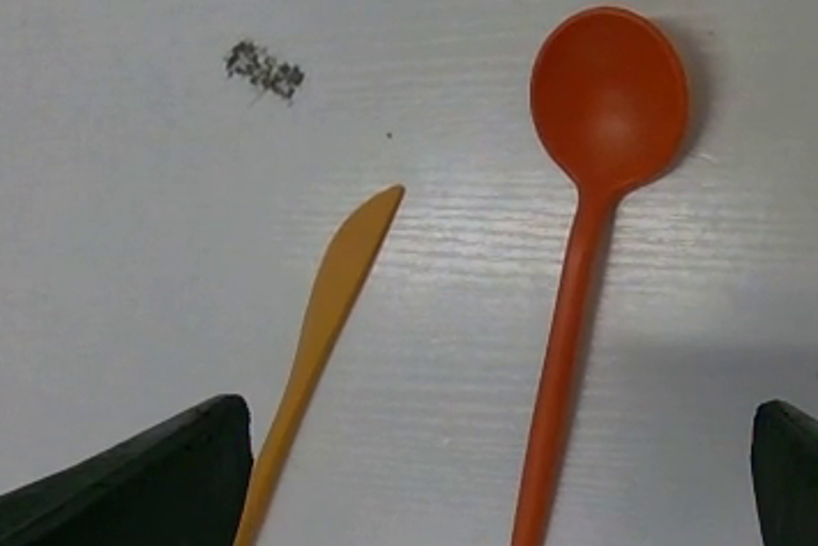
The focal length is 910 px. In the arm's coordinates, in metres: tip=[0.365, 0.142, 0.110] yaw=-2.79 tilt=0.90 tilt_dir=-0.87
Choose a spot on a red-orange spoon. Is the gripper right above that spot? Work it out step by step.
Red-orange spoon: at (611, 104)
Spot straight below the gripper: (654, 365)
Offset right in the picture ≈ -0.008 m
Offset up in the picture ≈ 0.065 m
Picture right, in the arm's axes = (cos(yaw), sin(yaw)) = (cos(-2.79), sin(-2.79)) = (-0.939, -0.344)
Picture up, in the arm's axes = (-sin(yaw), cos(yaw)) = (0.344, -0.939)
Move = offset right × picture right + offset up × picture up = -0.008 × (-0.939, -0.344) + 0.065 × (0.344, -0.939) = (0.030, -0.058) m
New position = tip + move = (0.365, 0.142) + (0.030, -0.058) = (0.395, 0.084) m
Length of the move = √(0.030² + (-0.058)²) = 0.065 m
Lined up (within 0.02 m)? 0.065 ≥ 0.02, so no
